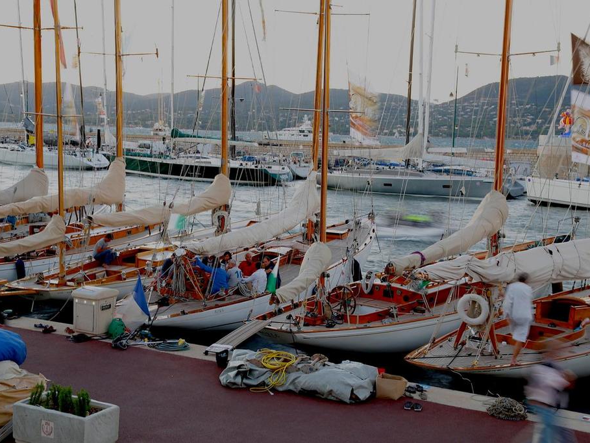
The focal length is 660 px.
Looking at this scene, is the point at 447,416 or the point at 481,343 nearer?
the point at 447,416

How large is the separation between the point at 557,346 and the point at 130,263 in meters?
13.4

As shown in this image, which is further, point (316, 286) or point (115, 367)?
point (316, 286)

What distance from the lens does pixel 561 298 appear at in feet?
50.6

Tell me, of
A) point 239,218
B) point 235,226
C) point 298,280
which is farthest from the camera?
point 239,218

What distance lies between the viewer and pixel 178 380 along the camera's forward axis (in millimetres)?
10988

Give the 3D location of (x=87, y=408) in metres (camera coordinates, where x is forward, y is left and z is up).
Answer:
(8.33, 2.59, -2.33)

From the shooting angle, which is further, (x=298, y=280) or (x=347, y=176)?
(x=347, y=176)

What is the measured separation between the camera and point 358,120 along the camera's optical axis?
40.8 meters

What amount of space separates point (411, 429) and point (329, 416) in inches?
48.2

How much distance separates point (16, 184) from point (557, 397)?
19.4 m

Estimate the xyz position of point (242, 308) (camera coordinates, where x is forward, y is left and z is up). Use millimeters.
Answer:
(16798, 1331, -2196)

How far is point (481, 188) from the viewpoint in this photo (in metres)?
55.1

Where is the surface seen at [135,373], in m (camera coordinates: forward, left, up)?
(11.29, 2.71, -2.58)

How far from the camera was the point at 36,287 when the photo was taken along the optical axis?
18.5 m

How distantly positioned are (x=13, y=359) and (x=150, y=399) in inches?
81.5

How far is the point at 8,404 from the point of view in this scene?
892 centimetres

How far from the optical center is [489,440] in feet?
29.8

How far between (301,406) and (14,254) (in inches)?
463

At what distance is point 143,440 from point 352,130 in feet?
99.2

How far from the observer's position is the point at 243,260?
64.9 ft

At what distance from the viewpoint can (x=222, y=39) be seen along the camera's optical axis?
20834mm

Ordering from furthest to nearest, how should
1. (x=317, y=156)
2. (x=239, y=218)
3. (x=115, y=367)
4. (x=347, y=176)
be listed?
(x=347, y=176) → (x=239, y=218) → (x=317, y=156) → (x=115, y=367)
